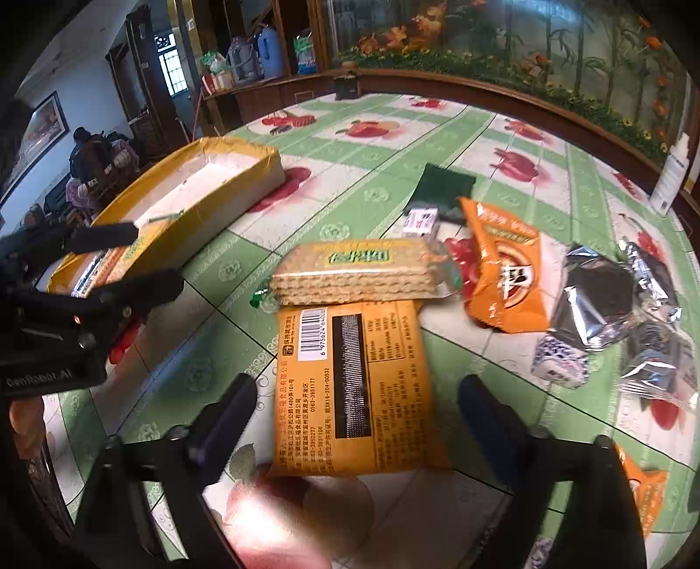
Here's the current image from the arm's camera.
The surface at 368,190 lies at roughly 226 mm from the camera.
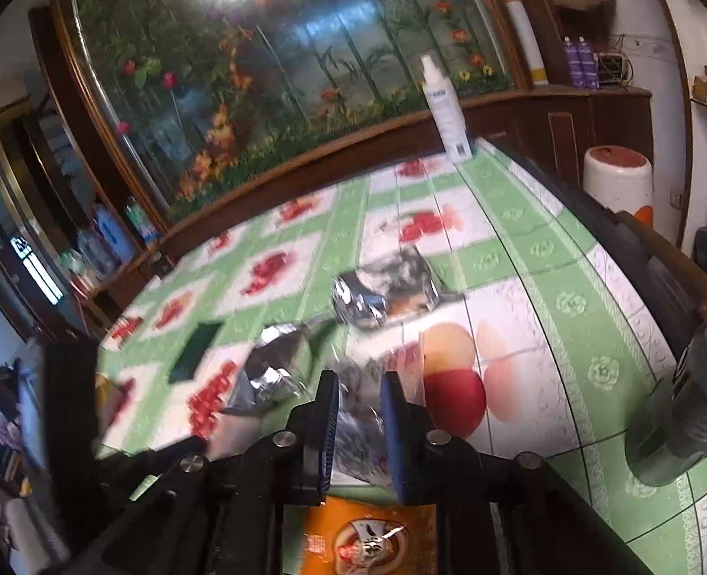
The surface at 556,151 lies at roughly 951 mm from the camera.
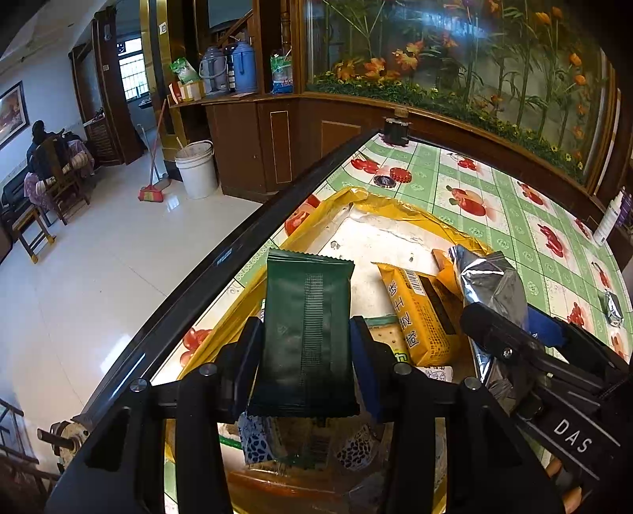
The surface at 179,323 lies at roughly 190 mm from the camera.
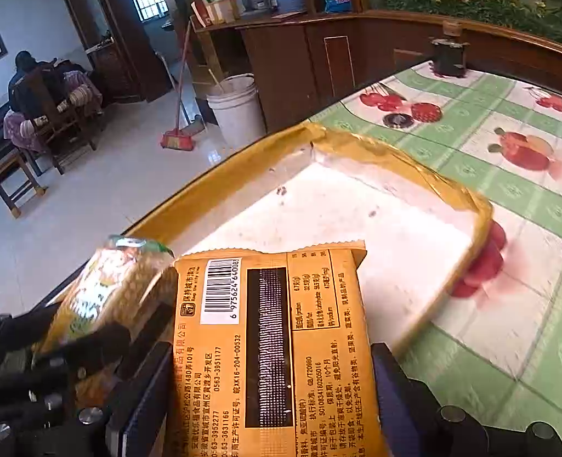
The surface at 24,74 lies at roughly 1983 mm from the camera.
